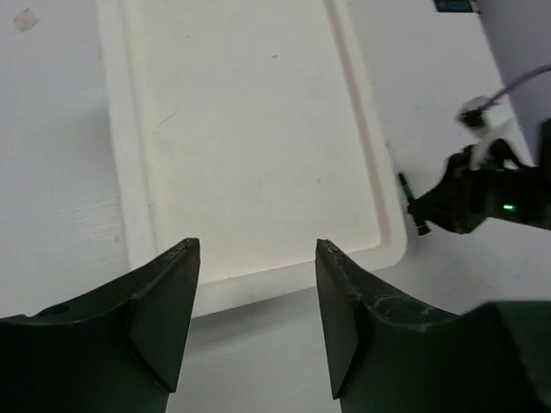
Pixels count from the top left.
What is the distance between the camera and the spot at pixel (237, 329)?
46 centimetres
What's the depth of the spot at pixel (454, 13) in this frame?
74 centimetres
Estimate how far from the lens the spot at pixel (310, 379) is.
47 centimetres
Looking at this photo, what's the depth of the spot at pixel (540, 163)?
35 centimetres
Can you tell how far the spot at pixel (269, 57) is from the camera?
27 centimetres
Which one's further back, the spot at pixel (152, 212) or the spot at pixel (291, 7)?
The spot at pixel (291, 7)
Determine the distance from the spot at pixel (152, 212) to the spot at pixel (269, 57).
15 centimetres
